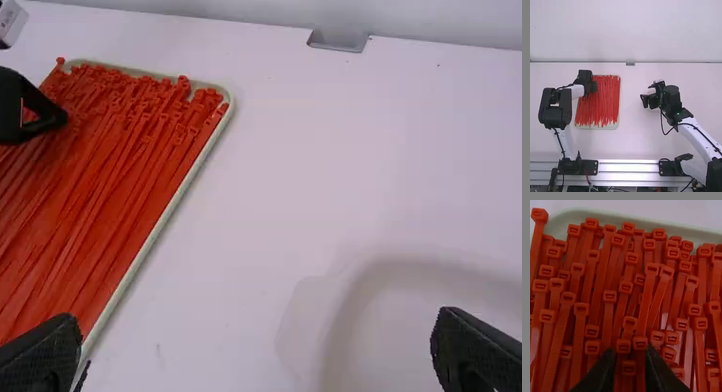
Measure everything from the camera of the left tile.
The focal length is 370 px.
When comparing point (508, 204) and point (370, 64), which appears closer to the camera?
point (508, 204)

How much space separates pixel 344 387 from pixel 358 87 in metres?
0.273

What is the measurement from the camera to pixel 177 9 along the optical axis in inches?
20.50

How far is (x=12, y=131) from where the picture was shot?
31.3 centimetres

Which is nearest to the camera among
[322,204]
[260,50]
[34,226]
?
[322,204]

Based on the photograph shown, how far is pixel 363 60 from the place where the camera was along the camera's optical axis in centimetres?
39.4

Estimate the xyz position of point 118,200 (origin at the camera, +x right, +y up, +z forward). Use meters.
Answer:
(-0.132, -0.004, 0.342)

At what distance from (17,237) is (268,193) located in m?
0.239

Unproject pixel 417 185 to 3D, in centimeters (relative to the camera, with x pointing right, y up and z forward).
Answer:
(12.7, 0.8, 30.6)

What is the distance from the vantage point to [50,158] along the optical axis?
15.22 inches

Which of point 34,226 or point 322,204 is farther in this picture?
point 34,226

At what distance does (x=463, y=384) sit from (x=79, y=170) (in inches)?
14.56

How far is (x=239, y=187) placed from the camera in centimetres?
33.7

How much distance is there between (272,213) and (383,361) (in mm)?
138

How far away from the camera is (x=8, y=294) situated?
12.35 inches

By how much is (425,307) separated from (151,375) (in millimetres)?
199

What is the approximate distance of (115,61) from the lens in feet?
1.550

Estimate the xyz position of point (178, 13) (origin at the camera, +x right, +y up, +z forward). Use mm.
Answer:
(-116, 260, 524)

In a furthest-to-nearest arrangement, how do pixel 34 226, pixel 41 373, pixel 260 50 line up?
1. pixel 260 50
2. pixel 34 226
3. pixel 41 373

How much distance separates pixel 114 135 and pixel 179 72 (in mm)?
115

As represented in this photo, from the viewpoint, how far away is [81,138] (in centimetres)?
39.2

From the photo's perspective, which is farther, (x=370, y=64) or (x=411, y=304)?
(x=370, y=64)

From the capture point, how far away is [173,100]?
394 millimetres
